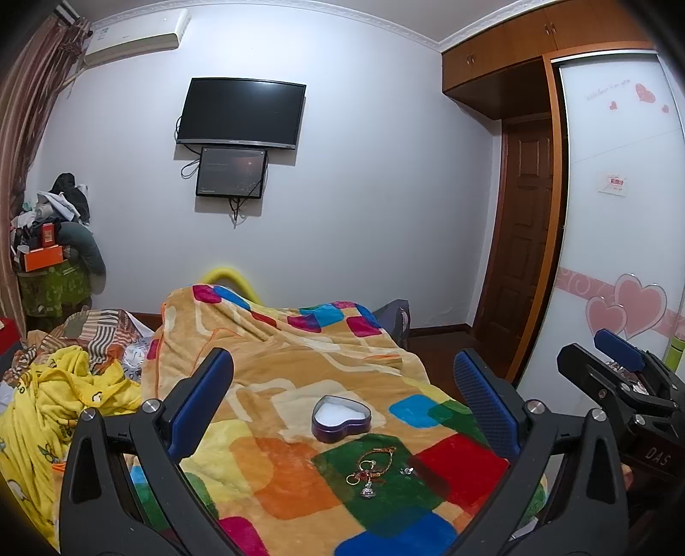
farthest of the spot at pixel 200,226 and the spot at pixel 381,338 = The spot at pixel 200,226.
Euclidean distance the spot at pixel 180,96 to the spot at pixel 437,194 = 76.6in.
estimated depth of the spot at pixel 278,416 = 16.0in.
the spot at pixel 403,111 depth from viewpoint = 62.7in.
the spot at pixel 437,194 range from camera = 72.9in.
the spot at pixel 180,96 depth from viewpoint = 43.7in.
sensor-to-spot at pixel 557,287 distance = 37.5in.
